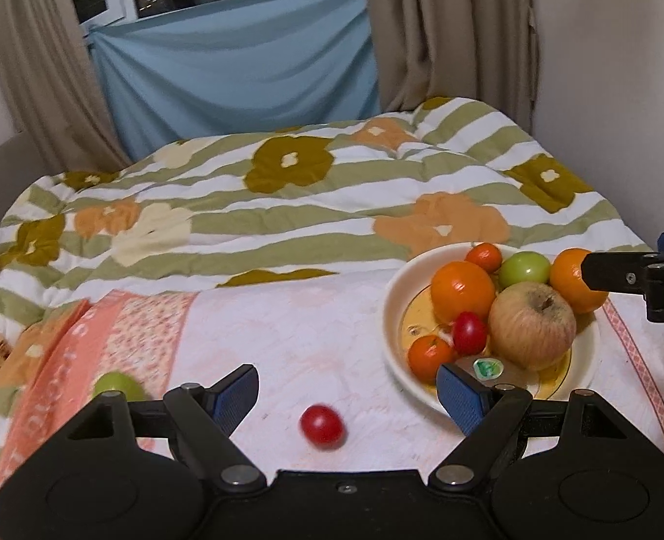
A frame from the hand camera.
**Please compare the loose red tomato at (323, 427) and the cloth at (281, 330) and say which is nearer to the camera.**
loose red tomato

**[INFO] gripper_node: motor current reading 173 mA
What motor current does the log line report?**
The log line reports a motor current of 173 mA.

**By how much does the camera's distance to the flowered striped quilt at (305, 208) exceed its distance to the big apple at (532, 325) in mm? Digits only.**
597

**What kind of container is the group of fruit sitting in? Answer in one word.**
Bowl

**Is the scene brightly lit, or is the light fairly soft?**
Fairly soft indoor light

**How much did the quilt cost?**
The photo can't show what the quilt cost.

